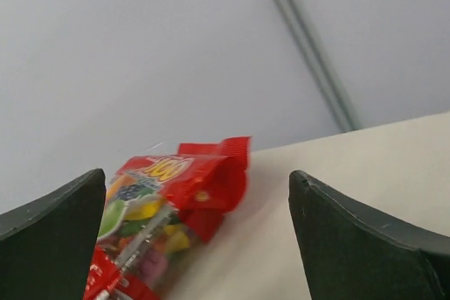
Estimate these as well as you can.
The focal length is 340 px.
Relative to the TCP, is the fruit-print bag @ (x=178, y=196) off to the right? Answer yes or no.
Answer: no
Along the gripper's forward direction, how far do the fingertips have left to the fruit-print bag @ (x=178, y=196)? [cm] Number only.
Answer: 3.5
